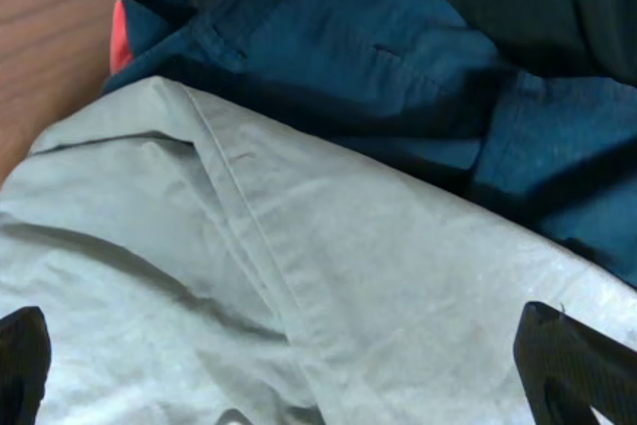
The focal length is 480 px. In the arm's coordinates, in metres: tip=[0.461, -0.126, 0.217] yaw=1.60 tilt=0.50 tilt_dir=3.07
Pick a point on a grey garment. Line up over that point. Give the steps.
Grey garment: pixel (280, 295)
Spot straight below the gripper: (265, 263)
Offset right in the picture ≈ 0.007 m
Offset up in the picture ≈ -0.015 m
Picture right, in the arm's axes = (cos(yaw), sin(yaw)) = (cos(1.60), sin(1.60)) = (-0.029, 1.000)
Picture up, in the arm's axes = (-sin(yaw), cos(yaw)) = (-1.000, -0.029)
Move = offset right × picture right + offset up × picture up = 0.007 × (-0.029, 1.000) + (-0.015) × (-1.000, -0.029) = (0.015, 0.007) m
Target = tip + move = (0.461, -0.126) + (0.015, 0.007) = (0.476, -0.119) m
Length of the move = √(0.015² + 0.007²) = 0.017 m
Lined up already (within 0.02 m)? 0.017 < 0.02, so yes
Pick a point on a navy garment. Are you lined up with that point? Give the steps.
Navy garment: pixel (284, 19)
Spot straight below the gripper: (265, 263)
Offset right in the picture ≈ 0.011 m
Offset up in the picture ≈ 0.131 m
Picture right, in the arm's axes = (cos(yaw), sin(yaw)) = (cos(1.60), sin(1.60)) = (-0.029, 1.000)
Picture up, in the arm's axes = (-sin(yaw), cos(yaw)) = (-1.000, -0.029)
Move = offset right × picture right + offset up × picture up = 0.011 × (-0.029, 1.000) + 0.131 × (-1.000, -0.029) = (-0.131, 0.007) m
Target = tip + move = (0.461, -0.126) + (-0.131, 0.007) = (0.330, -0.119) m
Length of the move = √((-0.131)² + 0.007²) = 0.131 m
Lined up (within 0.02 m)? 0.131 ≥ 0.02, so no
